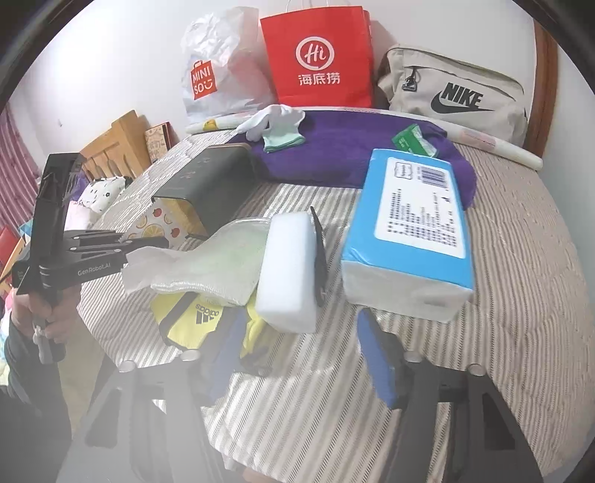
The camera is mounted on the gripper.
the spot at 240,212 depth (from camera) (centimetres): 27.3
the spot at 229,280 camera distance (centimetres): 14.9
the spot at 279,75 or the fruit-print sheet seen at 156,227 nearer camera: fruit-print sheet seen at 156,227
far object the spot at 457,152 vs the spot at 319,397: spot at 457,152
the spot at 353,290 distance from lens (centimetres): 15.9
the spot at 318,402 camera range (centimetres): 13.5
